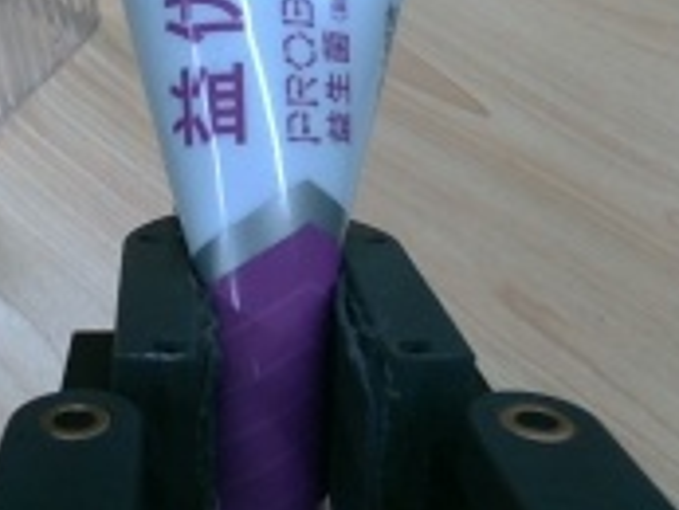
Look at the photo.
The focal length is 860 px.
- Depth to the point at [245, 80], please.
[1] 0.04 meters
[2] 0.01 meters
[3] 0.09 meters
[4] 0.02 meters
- [3]
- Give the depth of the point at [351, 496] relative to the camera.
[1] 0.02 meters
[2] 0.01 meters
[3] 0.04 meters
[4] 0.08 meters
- [4]
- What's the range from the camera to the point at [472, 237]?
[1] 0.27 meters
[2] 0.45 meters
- [1]
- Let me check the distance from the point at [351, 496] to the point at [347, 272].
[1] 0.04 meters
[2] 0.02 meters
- [2]
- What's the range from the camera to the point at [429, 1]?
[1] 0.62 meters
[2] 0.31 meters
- [2]
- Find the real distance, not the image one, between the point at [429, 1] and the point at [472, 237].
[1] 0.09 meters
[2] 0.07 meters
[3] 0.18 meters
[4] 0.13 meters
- [1]
